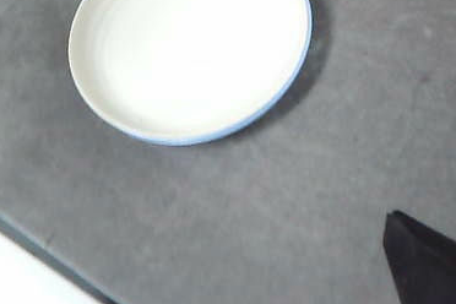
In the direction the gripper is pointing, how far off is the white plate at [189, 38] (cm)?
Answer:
~36.0 centimeters
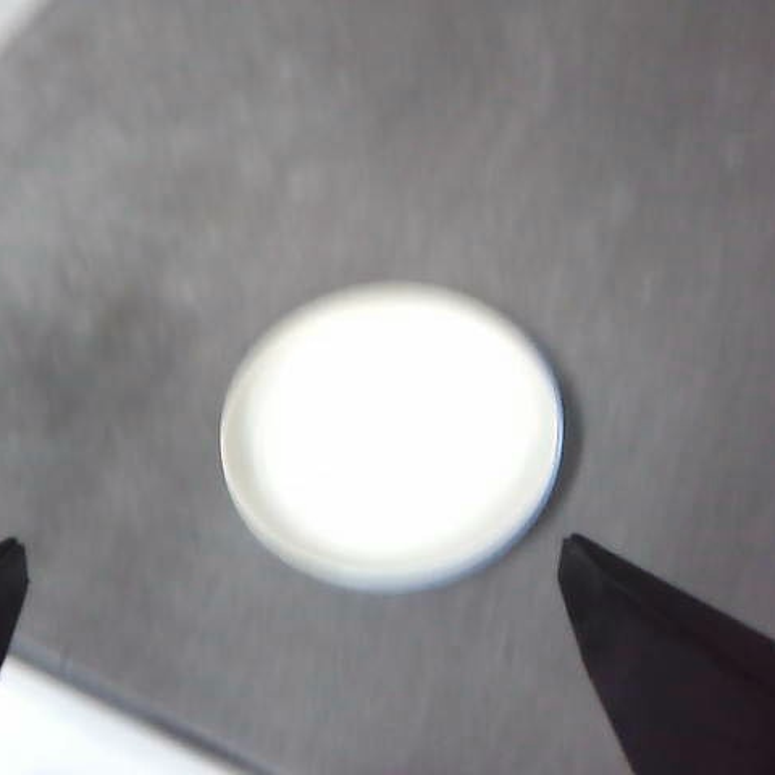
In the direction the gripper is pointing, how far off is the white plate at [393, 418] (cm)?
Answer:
~33.4 centimeters
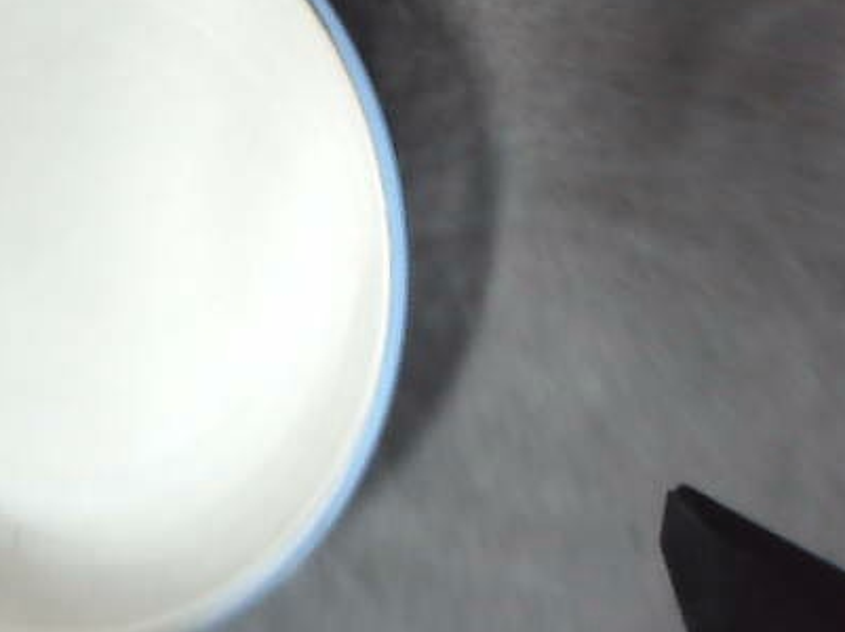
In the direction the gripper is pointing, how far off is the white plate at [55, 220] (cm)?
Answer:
~14.2 centimeters
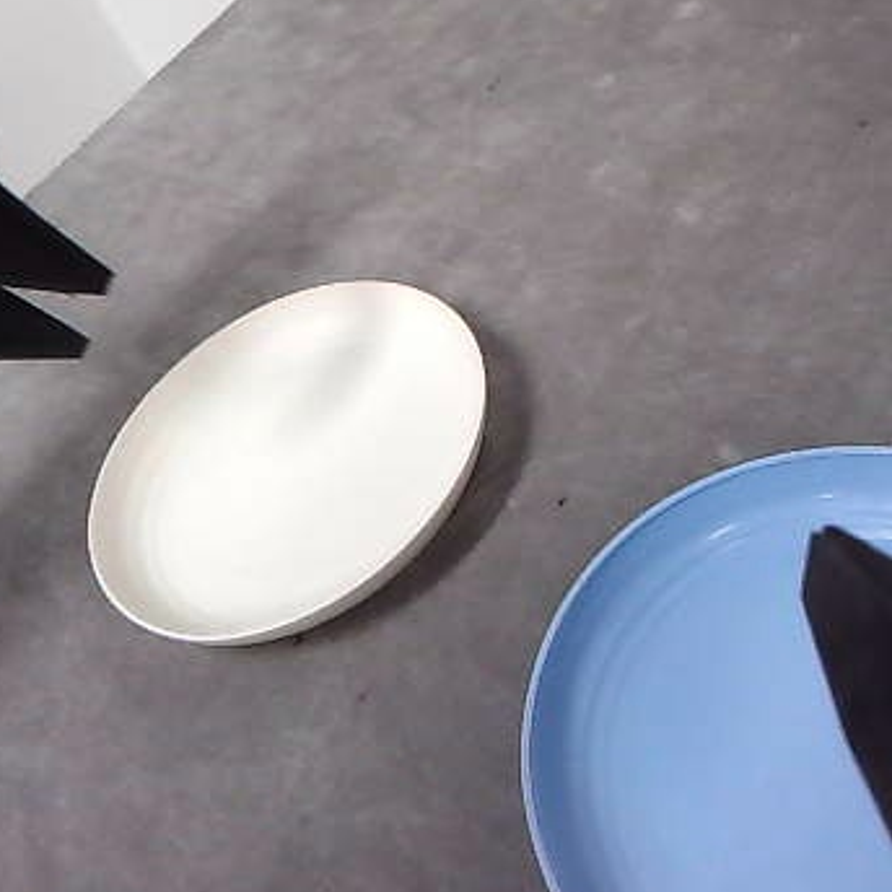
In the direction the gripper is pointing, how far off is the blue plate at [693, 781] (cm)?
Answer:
~18.4 centimeters
